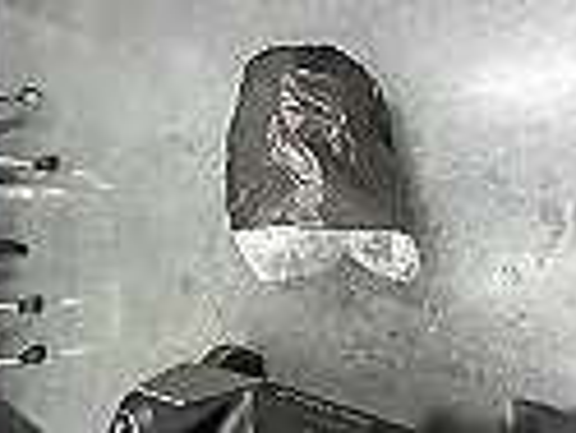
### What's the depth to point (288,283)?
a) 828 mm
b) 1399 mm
a

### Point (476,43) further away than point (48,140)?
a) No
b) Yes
a

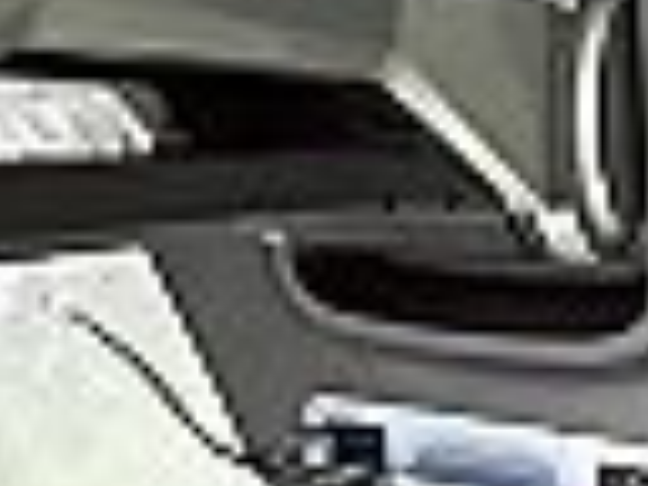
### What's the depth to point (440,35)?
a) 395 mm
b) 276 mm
b

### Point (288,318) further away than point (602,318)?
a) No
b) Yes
b

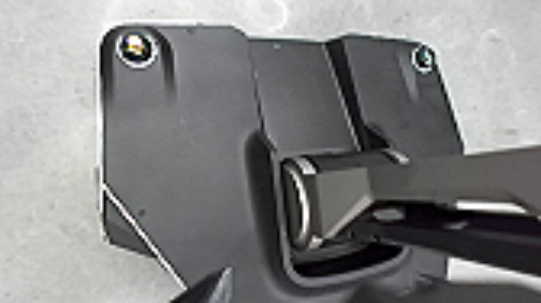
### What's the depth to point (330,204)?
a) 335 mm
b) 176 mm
a

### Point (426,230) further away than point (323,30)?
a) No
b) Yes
a

